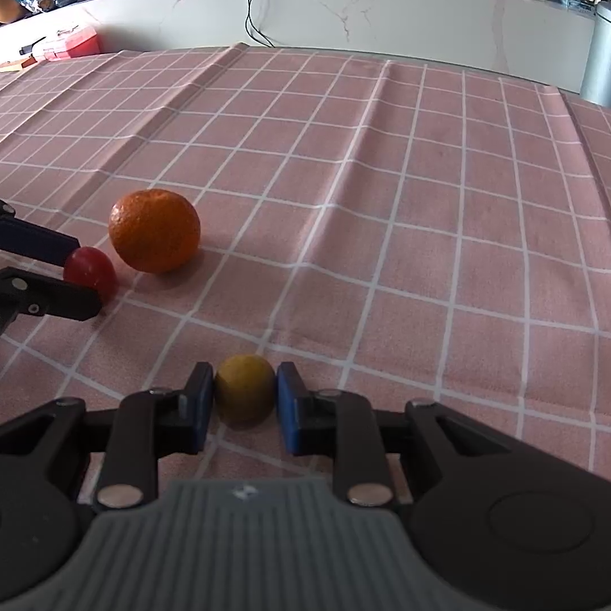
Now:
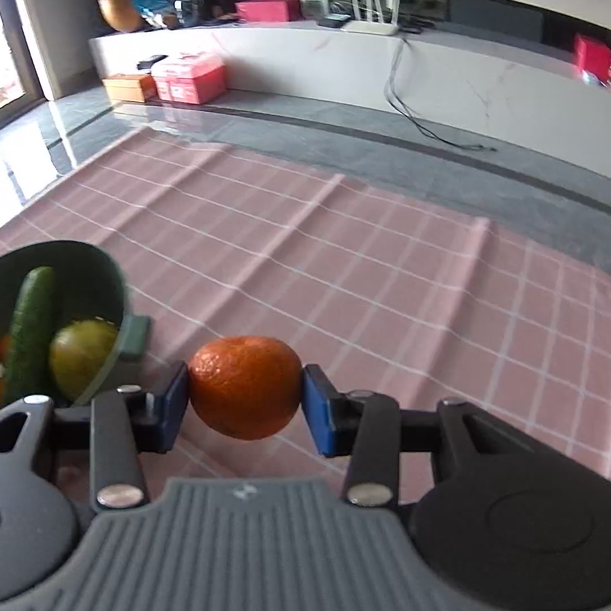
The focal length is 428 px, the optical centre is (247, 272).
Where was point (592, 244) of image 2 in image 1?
hidden
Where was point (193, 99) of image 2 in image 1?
hidden
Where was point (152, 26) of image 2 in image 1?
[31, 12]
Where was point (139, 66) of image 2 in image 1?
[22, 51]
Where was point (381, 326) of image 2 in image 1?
[110, 121]
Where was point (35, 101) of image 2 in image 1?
out of view
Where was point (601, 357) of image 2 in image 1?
[342, 102]
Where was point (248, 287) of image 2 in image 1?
[21, 130]
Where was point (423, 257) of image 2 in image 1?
[167, 77]
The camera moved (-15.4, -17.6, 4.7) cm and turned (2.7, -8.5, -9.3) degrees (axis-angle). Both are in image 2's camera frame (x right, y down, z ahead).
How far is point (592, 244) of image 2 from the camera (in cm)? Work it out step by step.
Match in image 1: hidden, so can't triangulate
Depth by eye ~ 87.8 cm
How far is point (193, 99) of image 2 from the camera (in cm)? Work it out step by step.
Match in image 1: hidden, so can't triangulate
Depth by eye ~ 174.3 cm
